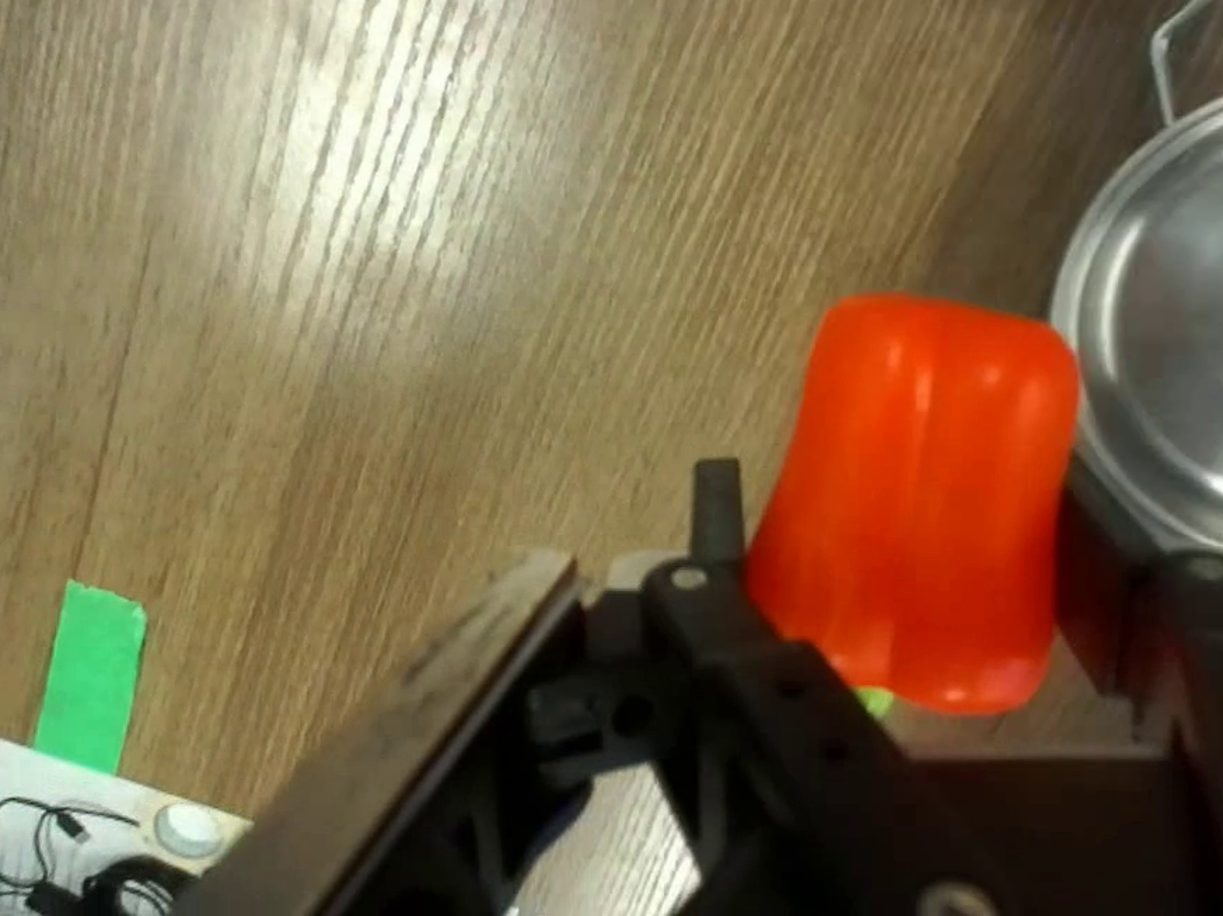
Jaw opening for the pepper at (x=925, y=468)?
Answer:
around 1.6 in
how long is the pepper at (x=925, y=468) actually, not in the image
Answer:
around 2.3 in
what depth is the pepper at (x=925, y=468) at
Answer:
around 5.8 in
